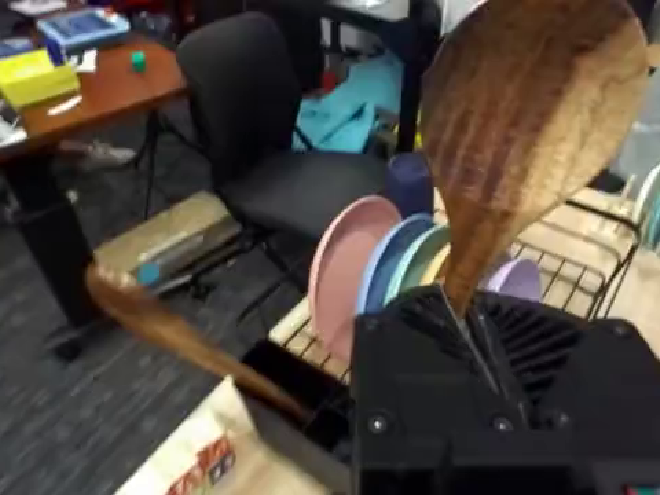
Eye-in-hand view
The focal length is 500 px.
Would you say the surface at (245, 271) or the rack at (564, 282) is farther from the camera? surface at (245, 271)
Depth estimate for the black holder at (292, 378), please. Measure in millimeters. 442
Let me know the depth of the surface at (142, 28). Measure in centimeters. 318.2
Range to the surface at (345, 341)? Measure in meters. 0.544
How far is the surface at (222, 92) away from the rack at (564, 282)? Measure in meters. 1.054
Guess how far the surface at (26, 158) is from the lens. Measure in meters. 1.268
